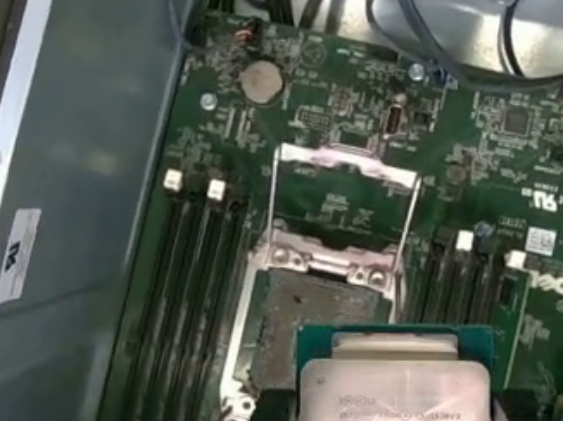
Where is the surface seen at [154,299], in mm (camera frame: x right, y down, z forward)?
(-58, 41, 333)

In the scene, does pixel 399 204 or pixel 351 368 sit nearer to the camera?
pixel 351 368

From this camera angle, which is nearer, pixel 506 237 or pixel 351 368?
pixel 351 368

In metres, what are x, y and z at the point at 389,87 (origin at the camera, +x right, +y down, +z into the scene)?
(0.052, -0.059, 0.321)

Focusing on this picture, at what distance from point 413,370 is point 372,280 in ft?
0.527

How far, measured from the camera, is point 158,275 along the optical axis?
0.333 meters

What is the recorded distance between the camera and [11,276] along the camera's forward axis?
0.748 feet

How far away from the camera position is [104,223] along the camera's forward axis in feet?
0.967

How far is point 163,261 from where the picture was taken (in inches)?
13.08

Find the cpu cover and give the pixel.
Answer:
(346, 159)

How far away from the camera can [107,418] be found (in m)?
0.339

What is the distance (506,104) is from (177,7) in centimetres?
16.0

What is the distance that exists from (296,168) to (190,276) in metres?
0.071

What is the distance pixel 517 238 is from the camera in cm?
31.4

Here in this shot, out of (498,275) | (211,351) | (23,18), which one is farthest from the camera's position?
(211,351)

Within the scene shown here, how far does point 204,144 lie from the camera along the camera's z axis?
13.09 inches

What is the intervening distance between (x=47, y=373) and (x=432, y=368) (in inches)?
6.96

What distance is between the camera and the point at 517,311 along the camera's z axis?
0.307m
